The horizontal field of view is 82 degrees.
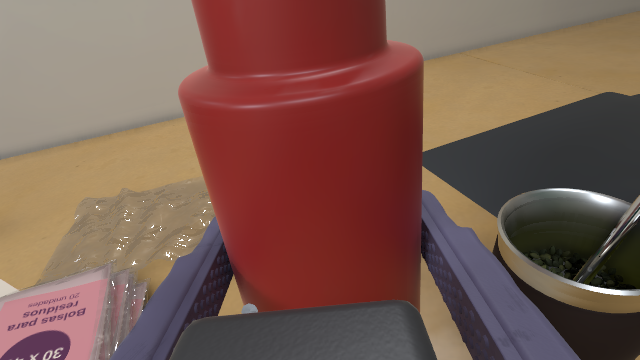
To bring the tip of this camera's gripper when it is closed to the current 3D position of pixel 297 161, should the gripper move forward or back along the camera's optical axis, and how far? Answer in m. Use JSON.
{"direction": "back", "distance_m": 0.076}

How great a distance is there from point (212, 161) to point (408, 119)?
55 millimetres

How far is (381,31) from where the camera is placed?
101 mm

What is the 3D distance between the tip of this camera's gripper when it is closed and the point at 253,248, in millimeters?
60

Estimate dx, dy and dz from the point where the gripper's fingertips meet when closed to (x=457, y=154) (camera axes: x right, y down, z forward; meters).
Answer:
(0.170, -0.049, 0.295)

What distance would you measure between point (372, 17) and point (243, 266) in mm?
84

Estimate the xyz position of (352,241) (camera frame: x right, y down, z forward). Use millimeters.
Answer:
(9, 18, 106)

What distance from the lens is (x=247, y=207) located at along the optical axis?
104mm

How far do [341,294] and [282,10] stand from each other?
0.081 meters

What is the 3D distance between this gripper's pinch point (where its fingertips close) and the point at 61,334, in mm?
220

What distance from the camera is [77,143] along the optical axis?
66.1 cm

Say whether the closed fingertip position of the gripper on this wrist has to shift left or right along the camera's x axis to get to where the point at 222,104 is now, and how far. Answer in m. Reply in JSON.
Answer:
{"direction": "left", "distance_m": 0.025}

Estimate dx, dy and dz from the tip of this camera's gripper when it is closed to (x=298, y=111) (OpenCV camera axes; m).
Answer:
(-0.007, -0.033, -0.082)

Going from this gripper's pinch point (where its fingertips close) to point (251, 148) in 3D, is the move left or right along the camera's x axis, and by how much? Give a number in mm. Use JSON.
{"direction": "left", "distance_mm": 19}

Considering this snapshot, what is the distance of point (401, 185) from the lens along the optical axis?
0.108 metres

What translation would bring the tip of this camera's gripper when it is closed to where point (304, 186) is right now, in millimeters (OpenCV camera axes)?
(-6, -15, -72)

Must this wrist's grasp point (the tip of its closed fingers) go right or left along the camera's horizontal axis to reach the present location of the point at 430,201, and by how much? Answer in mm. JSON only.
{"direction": "right", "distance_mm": 43}

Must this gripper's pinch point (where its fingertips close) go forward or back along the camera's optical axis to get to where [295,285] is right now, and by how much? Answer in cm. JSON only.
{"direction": "back", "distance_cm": 5.4}

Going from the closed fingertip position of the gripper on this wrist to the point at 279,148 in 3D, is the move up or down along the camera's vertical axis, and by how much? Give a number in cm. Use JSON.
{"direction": "up", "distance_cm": 2.5}

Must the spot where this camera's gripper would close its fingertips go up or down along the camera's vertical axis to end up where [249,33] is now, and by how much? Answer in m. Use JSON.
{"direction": "up", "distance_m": 0.052}
